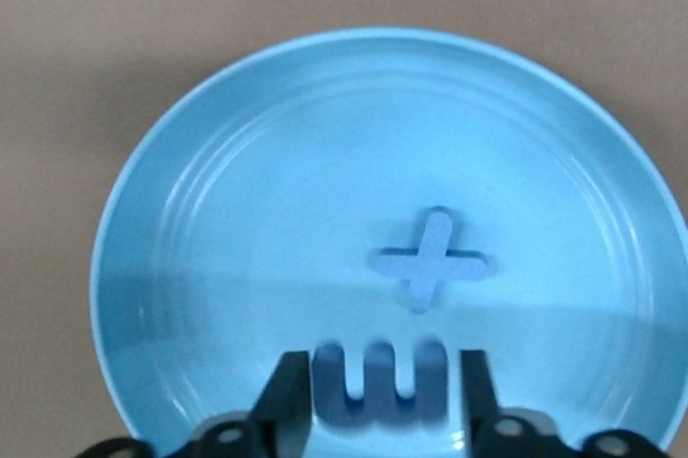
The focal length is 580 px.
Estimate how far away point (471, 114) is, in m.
0.190
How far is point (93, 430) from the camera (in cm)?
24.1
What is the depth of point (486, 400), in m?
0.129
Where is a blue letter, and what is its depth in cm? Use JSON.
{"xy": [378, 380], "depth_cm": 20.8}
